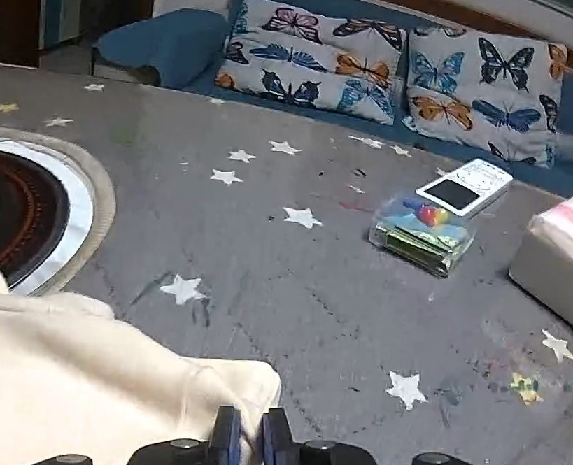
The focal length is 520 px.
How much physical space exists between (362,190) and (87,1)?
3624 mm

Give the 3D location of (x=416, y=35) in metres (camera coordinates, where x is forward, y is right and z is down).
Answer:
(1.823, 0.493, -0.749)

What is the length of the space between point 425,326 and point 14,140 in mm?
363

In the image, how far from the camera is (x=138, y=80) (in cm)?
135.4

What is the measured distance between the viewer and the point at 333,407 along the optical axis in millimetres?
226

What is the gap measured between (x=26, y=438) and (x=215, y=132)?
0.363 m

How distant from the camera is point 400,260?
34.8 centimetres

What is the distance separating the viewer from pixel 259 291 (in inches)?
11.41

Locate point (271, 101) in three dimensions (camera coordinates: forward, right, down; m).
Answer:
(1.653, -0.046, -0.425)

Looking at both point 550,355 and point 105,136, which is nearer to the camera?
point 550,355

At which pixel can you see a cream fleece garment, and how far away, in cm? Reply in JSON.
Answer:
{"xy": [3, 383], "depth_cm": 17.2}

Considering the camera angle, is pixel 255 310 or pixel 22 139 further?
pixel 22 139

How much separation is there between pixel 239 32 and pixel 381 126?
0.637 m

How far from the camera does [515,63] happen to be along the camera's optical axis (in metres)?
1.751

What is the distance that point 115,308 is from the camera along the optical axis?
0.831ft

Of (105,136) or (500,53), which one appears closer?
(105,136)

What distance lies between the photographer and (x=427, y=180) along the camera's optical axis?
19.11 inches

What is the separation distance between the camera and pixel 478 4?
223.6 centimetres
